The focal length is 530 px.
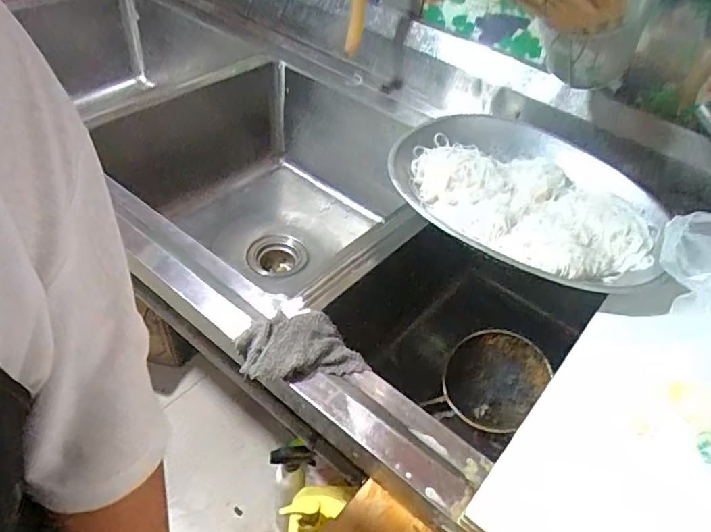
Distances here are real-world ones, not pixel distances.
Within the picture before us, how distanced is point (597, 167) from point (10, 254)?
762 millimetres

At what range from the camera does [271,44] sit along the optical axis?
1.071m

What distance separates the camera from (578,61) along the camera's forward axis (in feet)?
2.410

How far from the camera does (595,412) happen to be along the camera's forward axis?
1.974 ft

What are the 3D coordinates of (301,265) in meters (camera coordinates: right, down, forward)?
(-0.103, -0.001, 1.002)

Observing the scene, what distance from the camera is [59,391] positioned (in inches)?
10.94

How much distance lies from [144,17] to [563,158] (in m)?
1.024

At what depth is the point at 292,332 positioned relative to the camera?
1.766 feet

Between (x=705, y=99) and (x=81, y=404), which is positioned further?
(x=705, y=99)

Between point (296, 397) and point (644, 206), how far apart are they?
51.2 cm

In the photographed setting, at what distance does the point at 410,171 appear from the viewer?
2.428ft

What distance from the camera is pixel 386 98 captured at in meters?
0.941

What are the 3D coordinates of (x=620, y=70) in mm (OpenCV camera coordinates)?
(386, -284, 771)

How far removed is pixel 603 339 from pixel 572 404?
0.271 ft

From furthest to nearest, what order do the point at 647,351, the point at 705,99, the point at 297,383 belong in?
the point at 705,99 → the point at 647,351 → the point at 297,383

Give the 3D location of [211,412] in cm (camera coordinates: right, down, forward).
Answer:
(-35.9, 36.4, 132.1)

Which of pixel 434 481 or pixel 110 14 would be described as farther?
pixel 110 14

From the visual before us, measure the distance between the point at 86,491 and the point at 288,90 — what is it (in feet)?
2.983

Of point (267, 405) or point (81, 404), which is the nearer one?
point (81, 404)

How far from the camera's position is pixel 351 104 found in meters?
0.994

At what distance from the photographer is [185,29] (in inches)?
47.39

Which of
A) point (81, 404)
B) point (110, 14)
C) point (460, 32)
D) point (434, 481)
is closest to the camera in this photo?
point (81, 404)

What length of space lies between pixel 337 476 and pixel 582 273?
2.562 feet
